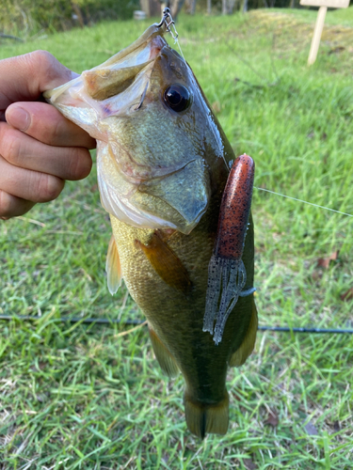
To grasp the largemouth bass located at (172, 216), the gripper must open about 10.6 cm.
